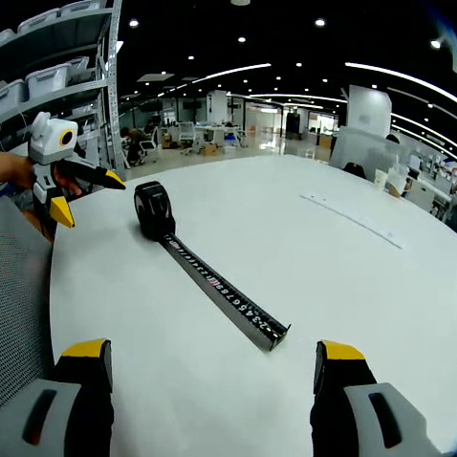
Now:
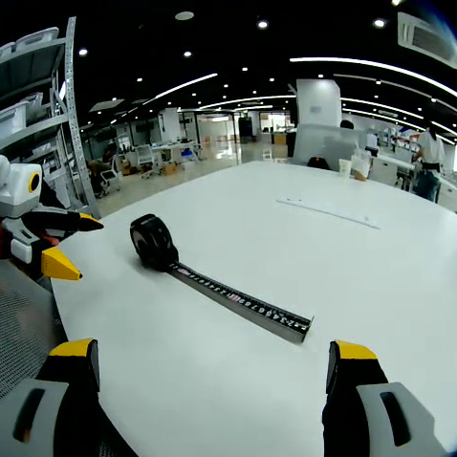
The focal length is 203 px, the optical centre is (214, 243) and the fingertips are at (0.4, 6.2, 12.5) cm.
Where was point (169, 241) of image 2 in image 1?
[168, 211]
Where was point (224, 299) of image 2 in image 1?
[203, 281]
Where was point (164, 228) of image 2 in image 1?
[165, 197]
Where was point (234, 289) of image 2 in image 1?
[217, 272]
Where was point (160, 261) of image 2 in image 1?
[155, 230]
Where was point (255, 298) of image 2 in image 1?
[234, 288]
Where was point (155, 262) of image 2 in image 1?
[151, 230]
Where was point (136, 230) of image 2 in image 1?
[138, 195]
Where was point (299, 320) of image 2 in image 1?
[273, 324]
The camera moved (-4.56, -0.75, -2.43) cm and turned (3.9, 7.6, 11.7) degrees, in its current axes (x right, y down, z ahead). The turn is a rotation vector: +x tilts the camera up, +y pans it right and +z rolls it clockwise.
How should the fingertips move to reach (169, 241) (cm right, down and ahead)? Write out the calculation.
Same point in image 1: (168, 211)
Lens distortion: small
Without the rotation = (168, 211) rotated by (-3.9, -7.6, -11.7) degrees = (135, 237)
Parallax in x = 135 − 169 = -34 px
Pixels from centre = 135 − 214 = -79 px
Depth = (focal length × move right − pixels from centre × move ahead) / parallax = (203 × (-4.56) − (-79) × (-2.43)) / (-34) = (-925.68 − 191.97) / (-34) = -1117.65 / (-34) = 32.9 cm
Right of the camera = (x − centre x) × depth / focal length = (169 − 214) × 32.9 / 203 = -7.3 cm
Down from the camera = (y − centre y) × depth / focal length = (241 − 243) × 32.9 / 203 = -0.3 cm
Offset = (right, down, depth) − fingertips = (-7.3, -0.3, 32.9) − (0.4, 6.2, 12.5) = (-7.7, -6.5, 20.4) cm
Would the fingertips close on that exact spot? no
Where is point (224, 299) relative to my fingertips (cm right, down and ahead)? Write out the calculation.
Same point in image 1: (203, 281)
Lens distortion: small
Without the rotation = (203, 281) rotated by (-3.9, -7.6, -11.7) degrees = (185, 300)
Parallax in x = 185 − 224 = -39 px
Pixels from centre = 185 − 214 = -29 px
Depth = (focal length × move right − pixels from centre × move ahead) / parallax = (203 × (-4.56) − (-29) × (-2.43)) / (-39) = (-925.68 − 70.47) / (-39) = -996.15 / (-39) = 25.5 cm
Right of the camera ≈ 1.3 cm
Down from the camera ≈ 7.3 cm
Offset = (right, down, depth) − fingertips = (1.3, 7.3, 25.5) − (0.4, 6.2, 12.5) = (0.9, 1.1, 13.0) cm
Would the fingertips close on that exact spot? no
